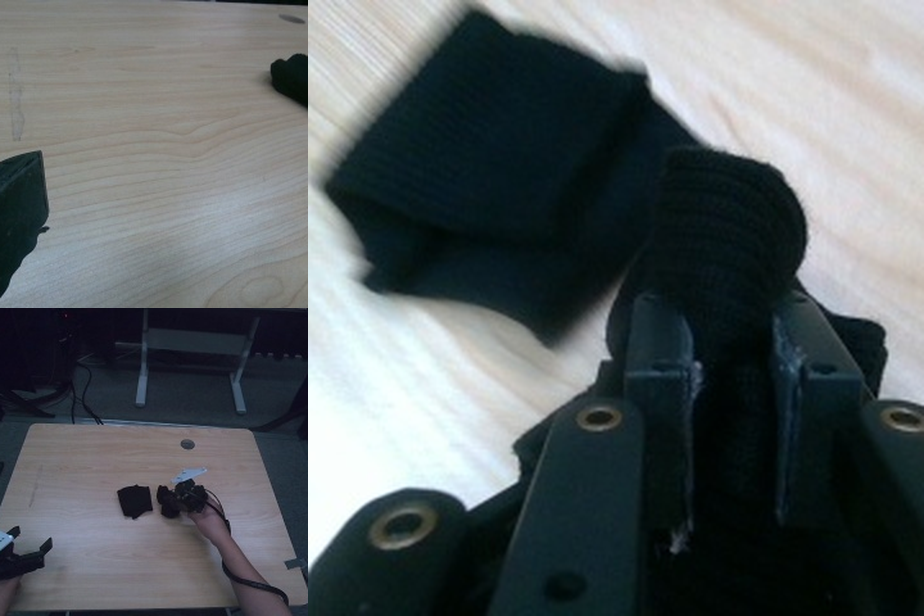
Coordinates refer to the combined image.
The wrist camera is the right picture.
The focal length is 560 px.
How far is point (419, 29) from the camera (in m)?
0.213
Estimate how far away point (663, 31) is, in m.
0.213
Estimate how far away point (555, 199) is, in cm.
14.6
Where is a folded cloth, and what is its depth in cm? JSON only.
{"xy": [491, 180], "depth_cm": 15.2}
